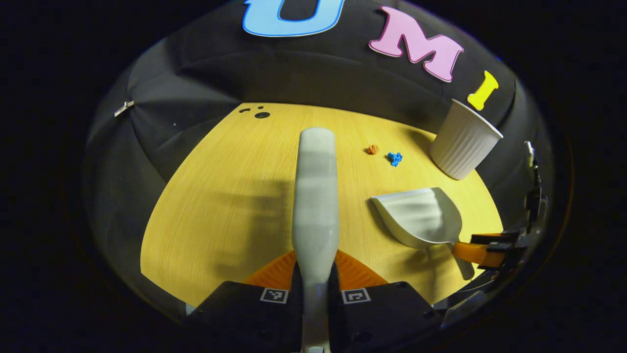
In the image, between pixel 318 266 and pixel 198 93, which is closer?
pixel 318 266

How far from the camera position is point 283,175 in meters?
0.314

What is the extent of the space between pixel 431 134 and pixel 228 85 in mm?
945

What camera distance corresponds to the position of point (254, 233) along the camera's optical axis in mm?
222

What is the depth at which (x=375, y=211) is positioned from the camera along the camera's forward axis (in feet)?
0.912

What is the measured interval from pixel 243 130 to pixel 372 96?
473 millimetres

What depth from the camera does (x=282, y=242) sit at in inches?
8.58

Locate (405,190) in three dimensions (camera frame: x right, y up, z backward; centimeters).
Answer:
(21.6, -3.1, -32.3)

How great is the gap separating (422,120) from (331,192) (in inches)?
26.90

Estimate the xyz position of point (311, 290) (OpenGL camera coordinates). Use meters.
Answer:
(-0.001, -0.092, -0.086)

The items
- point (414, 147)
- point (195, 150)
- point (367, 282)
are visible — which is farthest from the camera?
point (414, 147)

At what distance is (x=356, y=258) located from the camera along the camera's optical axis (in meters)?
0.212

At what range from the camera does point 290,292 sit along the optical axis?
0.070 meters

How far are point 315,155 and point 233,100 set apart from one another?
608 mm

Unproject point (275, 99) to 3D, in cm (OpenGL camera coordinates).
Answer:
(-14.9, 36.0, -53.3)

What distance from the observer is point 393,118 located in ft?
1.850

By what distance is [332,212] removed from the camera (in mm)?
118

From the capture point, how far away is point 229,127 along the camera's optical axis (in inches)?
16.53

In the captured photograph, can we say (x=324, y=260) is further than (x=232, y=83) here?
No

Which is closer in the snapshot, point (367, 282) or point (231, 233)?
point (367, 282)

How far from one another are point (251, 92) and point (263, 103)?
3.10 inches

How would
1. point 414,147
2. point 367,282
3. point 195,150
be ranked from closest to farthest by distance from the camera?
point 367,282 < point 195,150 < point 414,147

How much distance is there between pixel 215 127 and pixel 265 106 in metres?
0.225
